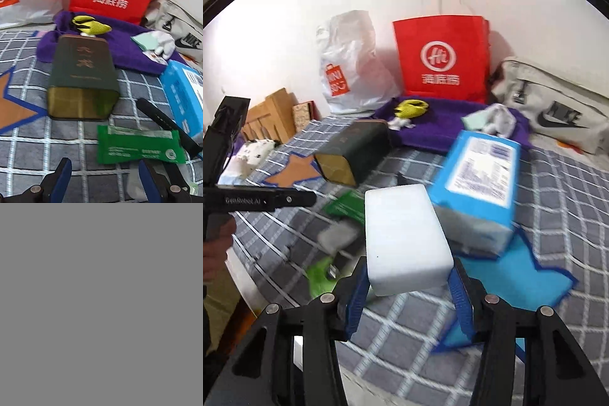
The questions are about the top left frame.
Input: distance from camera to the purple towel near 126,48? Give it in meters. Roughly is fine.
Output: 0.34
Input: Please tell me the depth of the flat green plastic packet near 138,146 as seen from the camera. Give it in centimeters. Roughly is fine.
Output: 17
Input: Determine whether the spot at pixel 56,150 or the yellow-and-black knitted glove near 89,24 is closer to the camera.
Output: spot at pixel 56,150
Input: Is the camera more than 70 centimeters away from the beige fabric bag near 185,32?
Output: No.
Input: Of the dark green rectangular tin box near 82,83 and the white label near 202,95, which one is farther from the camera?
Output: white label
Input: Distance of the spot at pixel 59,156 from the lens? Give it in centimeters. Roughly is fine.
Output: 15
